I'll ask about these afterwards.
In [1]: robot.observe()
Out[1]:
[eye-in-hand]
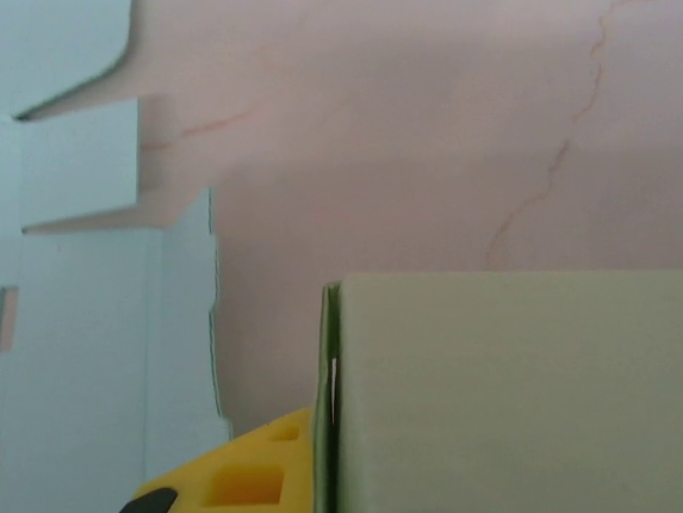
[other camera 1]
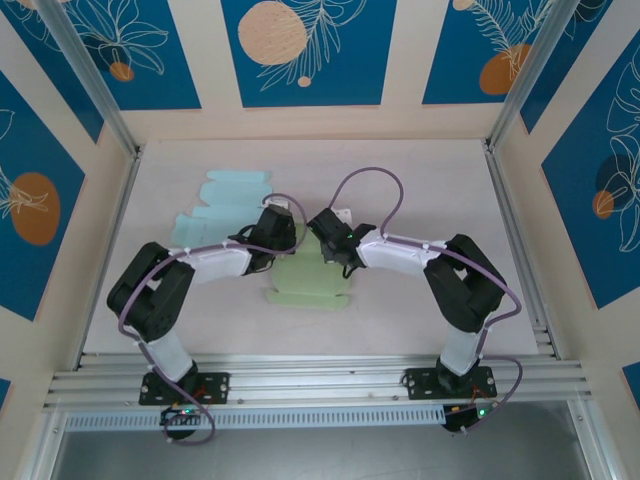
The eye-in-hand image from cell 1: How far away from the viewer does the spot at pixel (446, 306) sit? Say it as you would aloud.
eight centimetres

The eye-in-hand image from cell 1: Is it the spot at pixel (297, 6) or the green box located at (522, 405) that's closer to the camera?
the green box located at (522, 405)

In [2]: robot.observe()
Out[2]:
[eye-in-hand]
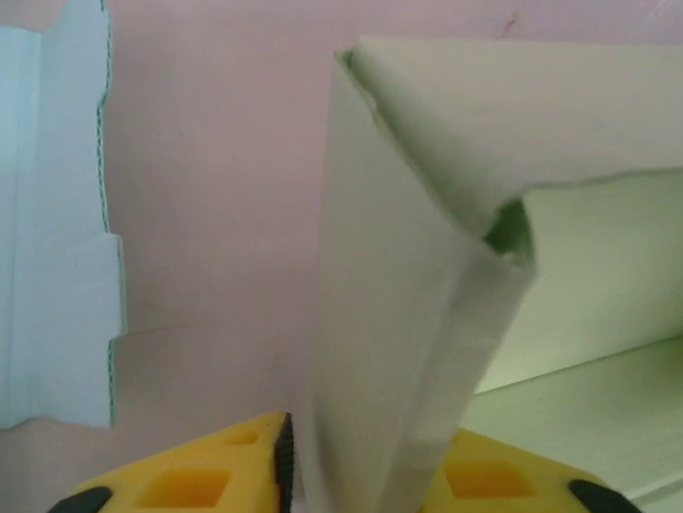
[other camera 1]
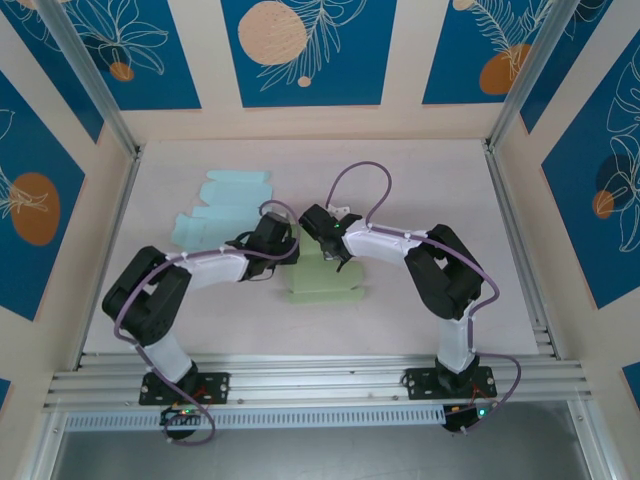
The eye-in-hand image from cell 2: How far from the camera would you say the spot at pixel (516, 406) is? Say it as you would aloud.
fourteen centimetres

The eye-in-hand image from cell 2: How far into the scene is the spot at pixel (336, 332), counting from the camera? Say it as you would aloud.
eight centimetres

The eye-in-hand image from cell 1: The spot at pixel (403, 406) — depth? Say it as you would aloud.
seven centimetres

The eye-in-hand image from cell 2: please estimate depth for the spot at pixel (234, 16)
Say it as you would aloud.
fourteen centimetres

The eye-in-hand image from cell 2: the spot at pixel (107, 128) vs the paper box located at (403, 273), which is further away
the spot at pixel (107, 128)

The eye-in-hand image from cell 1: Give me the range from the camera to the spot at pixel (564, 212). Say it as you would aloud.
seventeen centimetres

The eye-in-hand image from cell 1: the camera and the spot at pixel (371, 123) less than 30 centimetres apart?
yes

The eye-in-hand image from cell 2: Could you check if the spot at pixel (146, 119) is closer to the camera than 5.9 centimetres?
no

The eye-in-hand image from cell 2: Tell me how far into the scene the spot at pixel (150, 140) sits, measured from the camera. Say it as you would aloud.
thirteen centimetres

